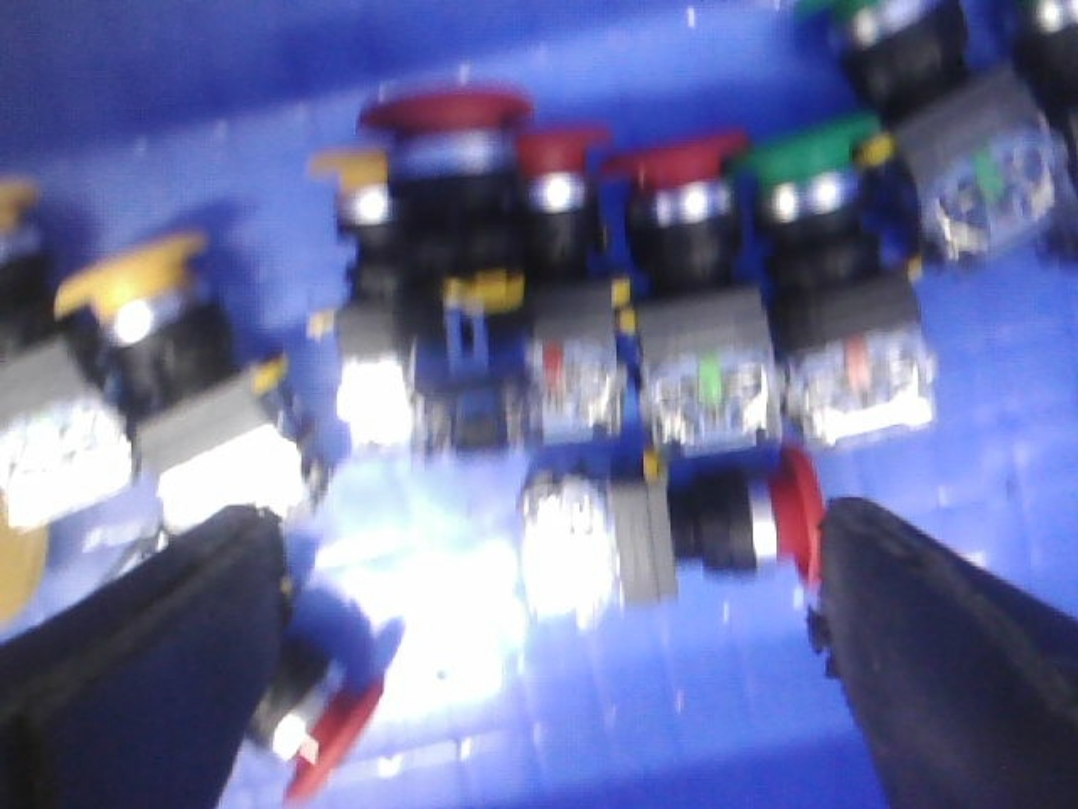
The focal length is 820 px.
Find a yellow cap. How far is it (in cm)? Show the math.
Position in the image: (147, 270)
Endpoints: (55, 314), (206, 243)
Apparent span = sqrt((206 - 55)**2 + (314 - 243)**2) = 167 px
True span ~ 4.1 cm
Distance = focal length * true span / apparent span = 820 * 4.1 / 167 = 20.1 cm
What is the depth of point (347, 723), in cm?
22.4
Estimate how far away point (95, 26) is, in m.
0.22
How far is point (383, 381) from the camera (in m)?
0.20
